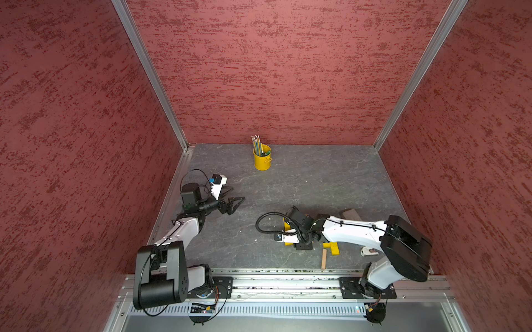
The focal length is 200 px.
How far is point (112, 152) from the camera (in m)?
0.70
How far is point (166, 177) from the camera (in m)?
1.06
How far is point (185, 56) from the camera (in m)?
0.86
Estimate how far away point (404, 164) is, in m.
1.03
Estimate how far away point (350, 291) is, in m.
0.75
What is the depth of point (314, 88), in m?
0.97
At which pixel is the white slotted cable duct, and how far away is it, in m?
(221, 309), 0.705 m
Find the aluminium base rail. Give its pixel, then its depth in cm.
(305, 290), 76.0 cm
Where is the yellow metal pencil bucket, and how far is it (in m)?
(263, 163), 1.068 m
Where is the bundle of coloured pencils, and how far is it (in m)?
(258, 146), 1.043 m
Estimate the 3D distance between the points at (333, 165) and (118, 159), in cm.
100.4
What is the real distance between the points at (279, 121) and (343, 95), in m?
0.35
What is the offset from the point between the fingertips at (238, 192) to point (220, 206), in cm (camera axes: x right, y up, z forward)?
-5.8, -4.1, -7.7
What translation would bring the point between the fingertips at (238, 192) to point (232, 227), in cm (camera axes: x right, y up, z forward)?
-3.7, -16.6, 6.2
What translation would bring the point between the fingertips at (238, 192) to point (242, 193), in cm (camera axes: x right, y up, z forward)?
-0.9, -2.7, 18.2
